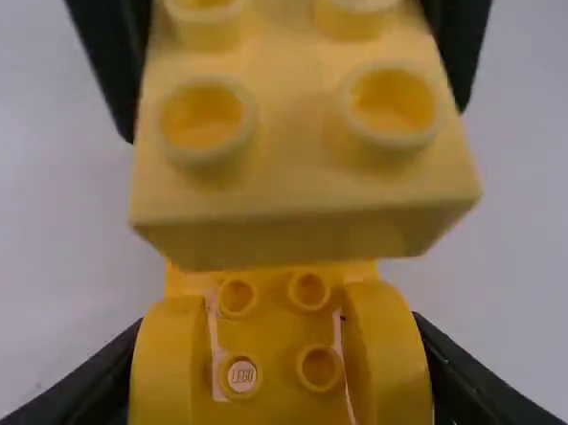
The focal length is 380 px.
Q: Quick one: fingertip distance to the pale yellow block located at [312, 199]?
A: About 2.7 in.
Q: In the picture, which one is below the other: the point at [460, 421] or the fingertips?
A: The point at [460, 421].
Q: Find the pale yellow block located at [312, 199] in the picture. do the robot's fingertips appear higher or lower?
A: Lower.
